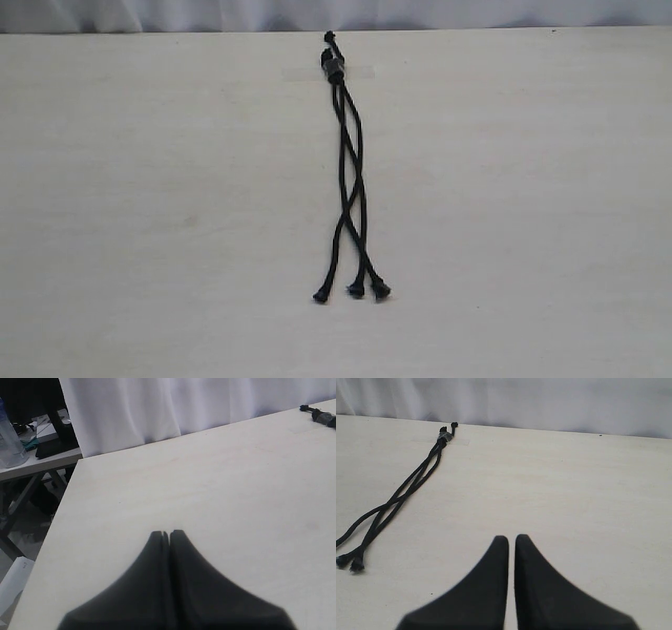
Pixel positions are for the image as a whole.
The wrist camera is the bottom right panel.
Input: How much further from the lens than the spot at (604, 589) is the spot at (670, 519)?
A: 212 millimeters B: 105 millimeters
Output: B
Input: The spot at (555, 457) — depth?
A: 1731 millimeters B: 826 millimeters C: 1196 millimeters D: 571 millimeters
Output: D
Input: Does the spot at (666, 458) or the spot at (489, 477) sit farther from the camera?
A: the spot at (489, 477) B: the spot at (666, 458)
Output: B
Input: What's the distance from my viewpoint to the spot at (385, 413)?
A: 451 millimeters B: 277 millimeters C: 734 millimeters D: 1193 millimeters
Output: C
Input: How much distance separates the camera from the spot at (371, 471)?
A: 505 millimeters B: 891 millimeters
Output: A
